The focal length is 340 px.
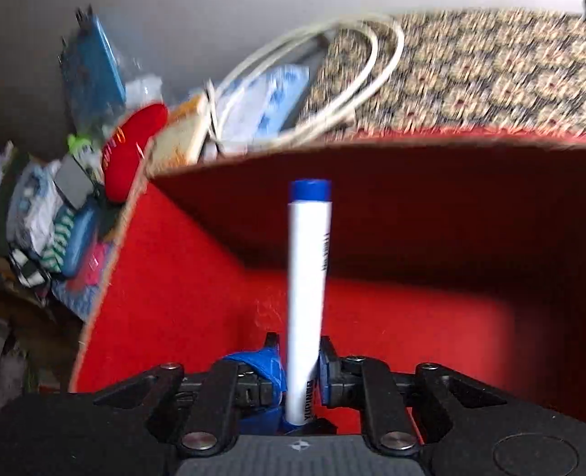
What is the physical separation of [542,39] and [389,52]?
18.0 cm

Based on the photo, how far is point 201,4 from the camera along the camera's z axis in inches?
16.53

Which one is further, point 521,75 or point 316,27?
point 316,27

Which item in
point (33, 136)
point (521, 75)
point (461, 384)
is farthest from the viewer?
point (33, 136)

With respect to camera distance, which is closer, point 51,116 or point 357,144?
point 357,144

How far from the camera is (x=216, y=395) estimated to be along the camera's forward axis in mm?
70

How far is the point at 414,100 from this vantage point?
0.284m

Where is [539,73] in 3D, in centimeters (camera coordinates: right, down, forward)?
(22.7, -16.0, 22.5)

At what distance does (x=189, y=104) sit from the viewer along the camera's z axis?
0.514 meters

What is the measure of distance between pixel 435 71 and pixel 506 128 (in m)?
0.103

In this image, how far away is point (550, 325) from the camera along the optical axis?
0.150m

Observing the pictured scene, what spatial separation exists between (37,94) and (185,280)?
3.235 ft

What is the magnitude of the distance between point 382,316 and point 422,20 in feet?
1.180

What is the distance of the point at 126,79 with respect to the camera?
536 millimetres

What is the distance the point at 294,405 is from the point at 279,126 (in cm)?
34.9

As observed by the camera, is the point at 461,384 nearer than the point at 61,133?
Yes

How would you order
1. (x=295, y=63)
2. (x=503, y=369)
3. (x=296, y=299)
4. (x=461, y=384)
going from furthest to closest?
(x=295, y=63)
(x=503, y=369)
(x=296, y=299)
(x=461, y=384)

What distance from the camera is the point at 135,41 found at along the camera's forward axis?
19.94 inches

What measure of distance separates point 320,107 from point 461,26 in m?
0.200

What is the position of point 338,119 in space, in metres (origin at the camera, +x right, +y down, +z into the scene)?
(0.042, -0.112, 0.305)

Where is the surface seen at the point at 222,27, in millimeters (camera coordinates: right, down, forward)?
(-114, -338, 458)

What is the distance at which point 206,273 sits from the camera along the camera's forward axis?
0.754 ft

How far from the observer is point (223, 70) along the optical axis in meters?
0.545
